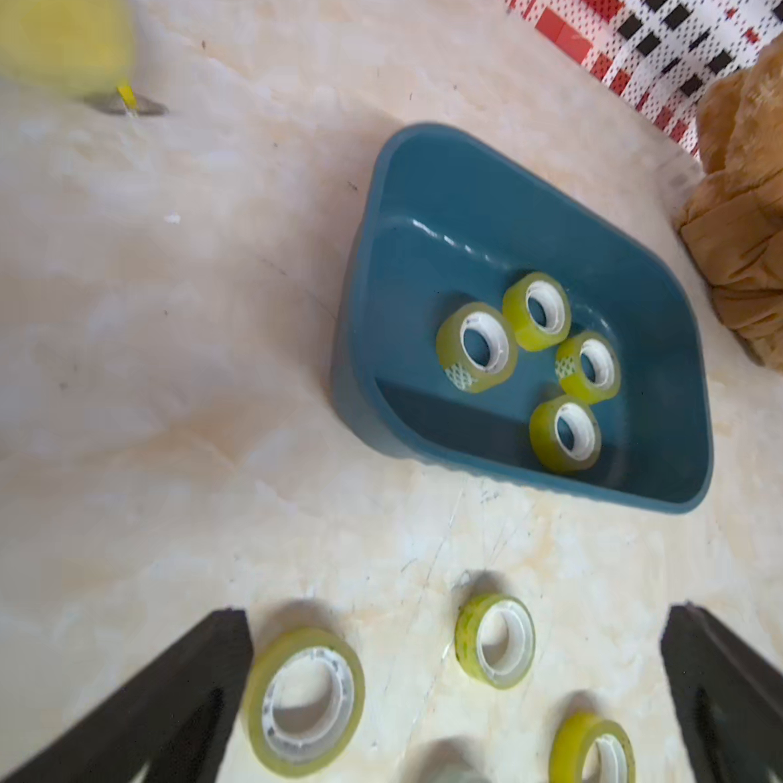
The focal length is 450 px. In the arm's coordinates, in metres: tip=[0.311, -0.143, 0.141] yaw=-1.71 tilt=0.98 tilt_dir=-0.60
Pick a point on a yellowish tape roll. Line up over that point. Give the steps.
Yellowish tape roll: at (589, 731)
Where the gripper would land: (291, 597)
Offset right in the picture ≈ 0.161 m
Offset up in the picture ≈ -0.065 m
Picture right, in the arm's axes = (cos(yaw), sin(yaw)) = (cos(-1.71), sin(-1.71)) = (-0.139, -0.990)
Picture up, in the arm's axes = (-sin(yaw), cos(yaw)) = (0.990, -0.139)
Move = offset right · picture right + offset up · picture up = 0.161 · (-0.139, -0.990) + (-0.065) · (0.990, -0.139) = (-0.087, -0.150) m
New position = tip + move = (0.311, -0.143) + (-0.087, -0.150) = (0.224, -0.293) m
Distance to move = √((-0.087)² + (-0.150)²) = 0.173 m
Lined up before the move (within 0.02 m)? 0.173 ≥ 0.02, so no
